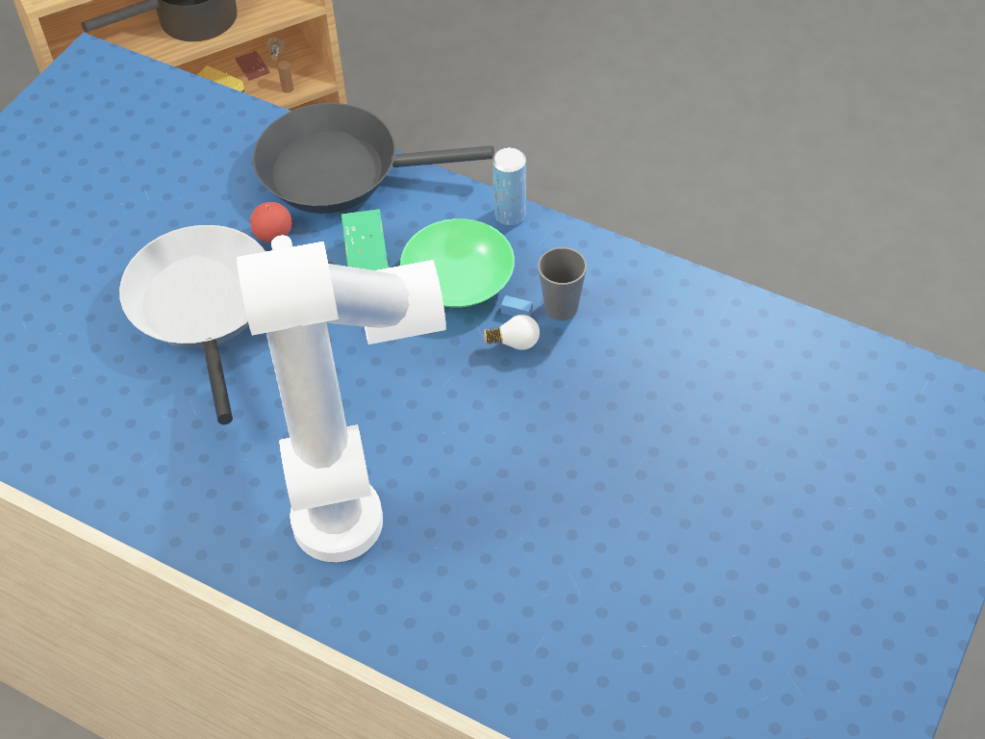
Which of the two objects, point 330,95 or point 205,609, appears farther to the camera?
point 330,95

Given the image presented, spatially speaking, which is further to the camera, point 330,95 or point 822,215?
point 822,215

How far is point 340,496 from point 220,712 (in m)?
0.551

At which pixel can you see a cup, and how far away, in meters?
(562,281), 2.246 meters

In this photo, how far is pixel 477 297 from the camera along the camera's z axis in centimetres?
226.2

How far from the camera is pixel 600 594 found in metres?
1.962

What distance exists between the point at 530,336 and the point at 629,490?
28.8 cm

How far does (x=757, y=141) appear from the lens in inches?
147.36

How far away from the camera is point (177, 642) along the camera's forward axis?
206.1 centimetres

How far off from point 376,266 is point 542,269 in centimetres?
25.9

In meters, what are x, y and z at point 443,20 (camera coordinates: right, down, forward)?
(-0.137, -0.986, 4.054)

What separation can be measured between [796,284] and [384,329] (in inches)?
70.72

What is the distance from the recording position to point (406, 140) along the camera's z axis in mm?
3778

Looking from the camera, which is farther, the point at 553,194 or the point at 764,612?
the point at 553,194

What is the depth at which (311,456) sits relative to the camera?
1857 mm

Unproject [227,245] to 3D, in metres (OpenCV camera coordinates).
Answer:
(-0.430, -0.200, 2.324)

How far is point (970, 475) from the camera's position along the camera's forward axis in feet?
6.750

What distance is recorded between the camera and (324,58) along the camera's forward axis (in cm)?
324.7
